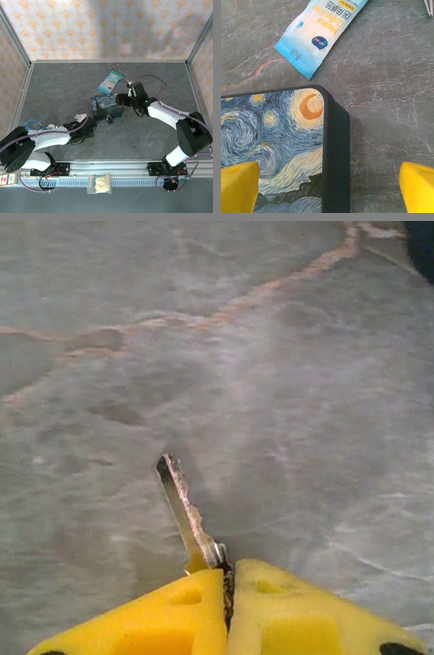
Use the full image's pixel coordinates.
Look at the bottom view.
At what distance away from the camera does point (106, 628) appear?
7.1cm

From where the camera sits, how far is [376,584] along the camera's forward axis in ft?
0.346

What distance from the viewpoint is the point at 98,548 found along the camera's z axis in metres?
0.095

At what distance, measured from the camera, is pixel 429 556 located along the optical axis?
0.108 meters

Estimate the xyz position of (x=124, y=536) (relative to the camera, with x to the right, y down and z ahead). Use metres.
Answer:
(-0.017, 0.019, 0.095)

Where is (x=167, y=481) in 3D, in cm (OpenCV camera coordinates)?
(-0.9, 0.8, 9.6)

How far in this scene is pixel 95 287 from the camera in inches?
3.63

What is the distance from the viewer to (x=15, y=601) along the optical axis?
0.303 ft

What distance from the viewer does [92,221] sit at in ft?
0.300

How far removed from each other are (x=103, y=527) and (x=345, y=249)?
0.245 ft

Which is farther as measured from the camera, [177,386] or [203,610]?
[177,386]

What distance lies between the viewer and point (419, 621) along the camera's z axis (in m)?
0.108

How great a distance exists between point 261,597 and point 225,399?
0.126 feet

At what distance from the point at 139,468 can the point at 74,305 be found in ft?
0.109

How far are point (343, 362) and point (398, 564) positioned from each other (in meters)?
0.045

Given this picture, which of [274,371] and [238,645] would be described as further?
[274,371]

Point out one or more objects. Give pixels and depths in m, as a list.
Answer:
- desk (24, 255): 0.090 m
- key (183, 513): 0.097 m

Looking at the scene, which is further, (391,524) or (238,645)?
(391,524)
